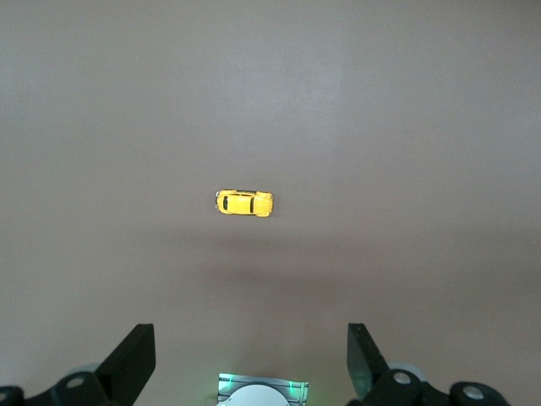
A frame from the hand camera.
Estimate the true distance between the surface at (405, 288) and the surface at (467, 274).
12.7 cm
What's the camera depth reading for the surface at (508, 317)?
67.0 cm
Depth estimate for the surface at (373, 282), please.
66.4 cm
Let me know the depth of the surface at (123, 54).
59.6 cm
In three-dimensional space, how far apart are the surface at (485, 19) and the surface at (297, 390)?
80.7 cm
Camera distance of the surface at (485, 19)?
56.9 cm
Is the surface at (405, 288) less than 100 cm out from the lens?
yes
